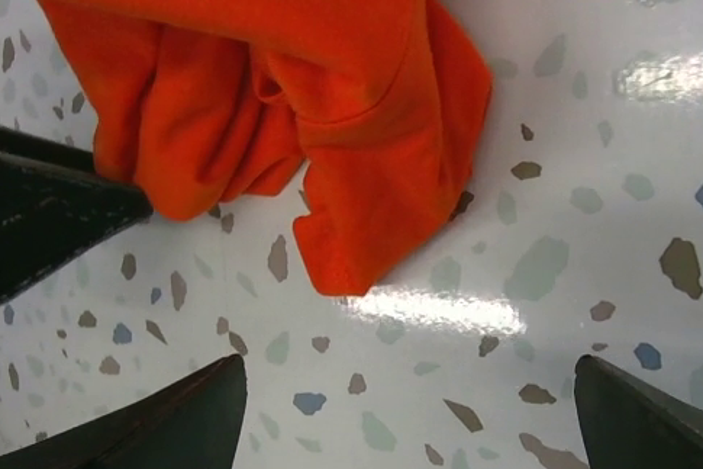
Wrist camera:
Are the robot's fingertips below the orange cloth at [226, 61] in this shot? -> yes
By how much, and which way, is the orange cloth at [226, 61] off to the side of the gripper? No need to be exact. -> left: 6 centimeters
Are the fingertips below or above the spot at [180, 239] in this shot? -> below
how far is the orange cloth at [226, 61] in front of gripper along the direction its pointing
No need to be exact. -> 10 centimeters
